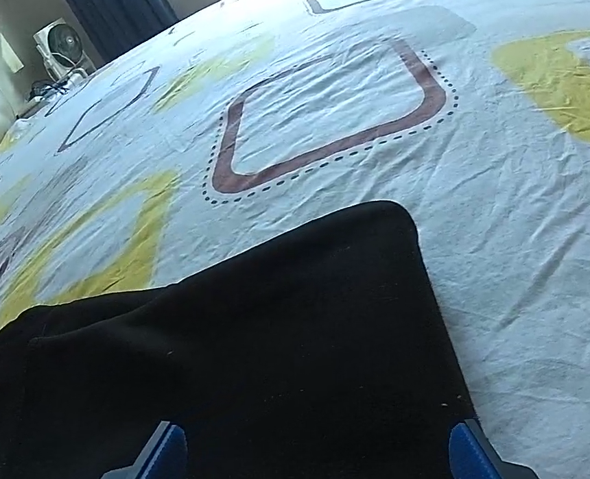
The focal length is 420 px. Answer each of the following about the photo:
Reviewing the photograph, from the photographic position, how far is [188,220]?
0.329 meters

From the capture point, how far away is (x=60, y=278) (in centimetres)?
36.6

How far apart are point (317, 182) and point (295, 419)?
7.14 inches

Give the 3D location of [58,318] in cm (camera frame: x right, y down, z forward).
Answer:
(-18.0, 5.2, 28.0)

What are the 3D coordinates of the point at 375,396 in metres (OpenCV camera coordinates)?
(0.029, 0.056, 0.141)

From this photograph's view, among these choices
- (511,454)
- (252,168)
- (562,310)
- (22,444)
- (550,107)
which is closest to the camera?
(511,454)

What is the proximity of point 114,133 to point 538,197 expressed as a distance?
0.618 m

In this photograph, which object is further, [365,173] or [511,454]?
[365,173]

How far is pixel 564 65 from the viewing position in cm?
29.8

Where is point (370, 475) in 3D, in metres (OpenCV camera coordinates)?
(0.025, 0.079, 0.125)

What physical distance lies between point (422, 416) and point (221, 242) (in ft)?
0.639

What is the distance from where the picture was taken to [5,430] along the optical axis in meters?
0.220

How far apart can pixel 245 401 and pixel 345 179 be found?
170mm

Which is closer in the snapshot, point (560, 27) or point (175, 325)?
point (175, 325)

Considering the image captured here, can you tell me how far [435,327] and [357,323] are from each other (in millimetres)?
31

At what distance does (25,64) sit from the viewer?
213.5cm

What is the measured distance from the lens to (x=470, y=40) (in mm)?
385

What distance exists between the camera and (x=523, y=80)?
11.74 inches

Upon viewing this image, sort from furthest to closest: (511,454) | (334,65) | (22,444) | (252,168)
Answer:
(334,65) > (252,168) > (22,444) > (511,454)

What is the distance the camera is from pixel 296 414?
5.86 inches

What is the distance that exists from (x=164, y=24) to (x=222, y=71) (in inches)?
95.81

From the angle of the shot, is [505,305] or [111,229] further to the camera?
[111,229]

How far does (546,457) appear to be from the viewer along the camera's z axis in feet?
0.396
